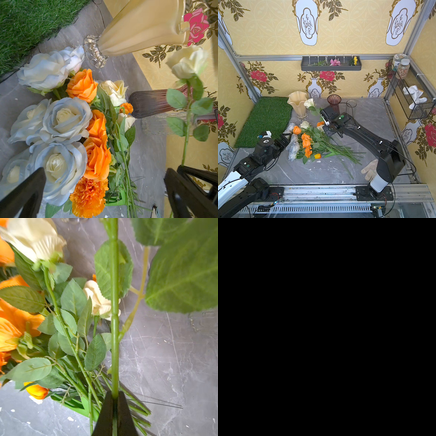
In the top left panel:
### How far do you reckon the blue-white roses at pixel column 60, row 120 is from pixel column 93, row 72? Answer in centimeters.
21.6 cm

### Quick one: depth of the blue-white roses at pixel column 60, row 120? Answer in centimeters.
17.2 cm

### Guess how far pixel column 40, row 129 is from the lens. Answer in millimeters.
164 mm

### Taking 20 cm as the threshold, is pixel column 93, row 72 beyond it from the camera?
Yes

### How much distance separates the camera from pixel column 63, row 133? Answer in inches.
6.4 in

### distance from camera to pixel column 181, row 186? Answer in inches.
3.1 in

